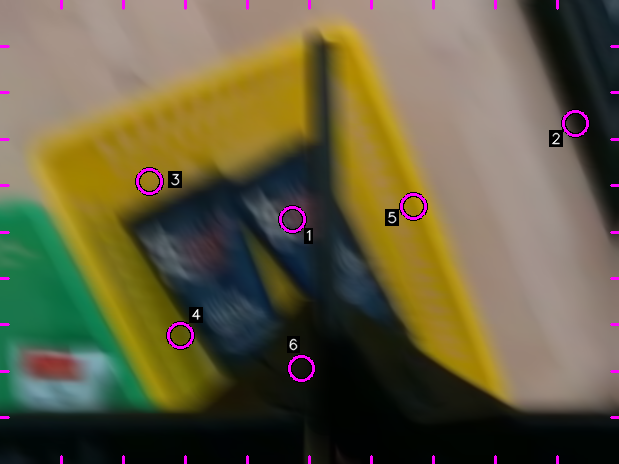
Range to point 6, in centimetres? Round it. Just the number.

7

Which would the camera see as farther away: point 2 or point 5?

point 2

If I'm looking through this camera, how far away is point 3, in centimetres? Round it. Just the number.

17

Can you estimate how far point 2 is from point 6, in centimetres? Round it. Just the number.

26

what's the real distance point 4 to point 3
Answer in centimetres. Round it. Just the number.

6

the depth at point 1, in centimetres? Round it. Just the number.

18

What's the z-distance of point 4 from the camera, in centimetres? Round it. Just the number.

16

